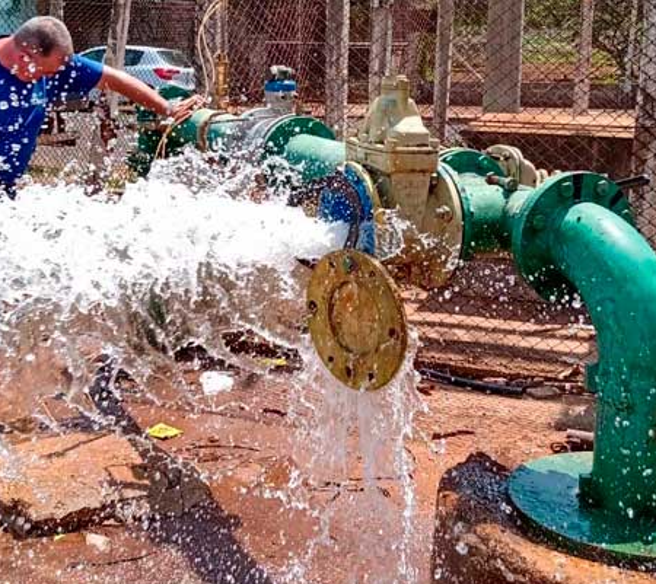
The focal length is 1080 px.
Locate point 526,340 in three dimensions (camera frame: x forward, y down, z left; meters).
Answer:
(5.92, 0.26, -1.07)

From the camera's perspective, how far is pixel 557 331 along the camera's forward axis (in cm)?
608

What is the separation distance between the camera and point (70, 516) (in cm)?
364

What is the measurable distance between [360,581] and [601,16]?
555 inches

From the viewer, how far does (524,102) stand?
13.7 metres

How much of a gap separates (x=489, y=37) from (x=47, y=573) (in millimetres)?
6568

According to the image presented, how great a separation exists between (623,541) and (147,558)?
179cm

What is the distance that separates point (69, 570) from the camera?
3410 millimetres

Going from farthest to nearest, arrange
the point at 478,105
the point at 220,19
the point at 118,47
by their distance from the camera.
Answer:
the point at 478,105
the point at 118,47
the point at 220,19

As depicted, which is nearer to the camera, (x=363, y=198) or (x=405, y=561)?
(x=363, y=198)

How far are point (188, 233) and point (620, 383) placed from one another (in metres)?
2.15

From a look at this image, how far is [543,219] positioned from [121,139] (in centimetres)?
281

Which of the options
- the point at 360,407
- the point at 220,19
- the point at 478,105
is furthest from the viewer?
the point at 478,105

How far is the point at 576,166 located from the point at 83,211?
481cm

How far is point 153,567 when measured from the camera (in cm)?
346

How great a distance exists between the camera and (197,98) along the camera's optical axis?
13.5 feet

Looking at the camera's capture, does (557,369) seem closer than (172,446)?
No

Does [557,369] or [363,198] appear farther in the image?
[557,369]

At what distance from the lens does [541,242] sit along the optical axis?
243 cm

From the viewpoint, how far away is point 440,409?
4.93 metres

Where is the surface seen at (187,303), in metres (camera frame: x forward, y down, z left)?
(5.37, 0.06, 0.70)

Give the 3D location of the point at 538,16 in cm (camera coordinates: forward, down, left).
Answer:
(1671, -427, -326)

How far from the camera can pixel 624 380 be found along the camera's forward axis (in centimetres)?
220
